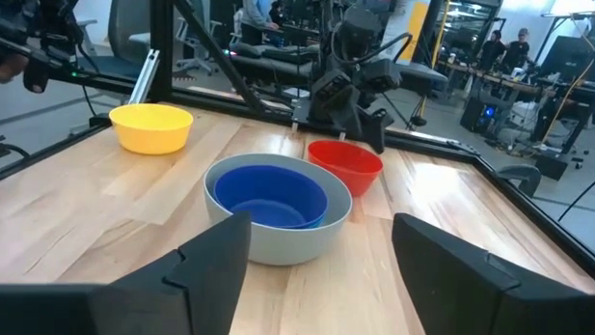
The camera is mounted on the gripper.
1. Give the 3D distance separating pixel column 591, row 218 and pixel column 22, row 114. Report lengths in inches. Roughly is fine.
187 inches
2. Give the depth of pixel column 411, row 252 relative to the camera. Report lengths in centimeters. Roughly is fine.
9 centimeters
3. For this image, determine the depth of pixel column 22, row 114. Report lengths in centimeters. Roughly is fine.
235 centimeters
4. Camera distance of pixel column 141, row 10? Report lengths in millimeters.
2118 millimeters
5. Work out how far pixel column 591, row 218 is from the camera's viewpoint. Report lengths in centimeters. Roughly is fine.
271 centimeters
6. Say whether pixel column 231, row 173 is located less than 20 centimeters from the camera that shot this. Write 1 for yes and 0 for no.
0
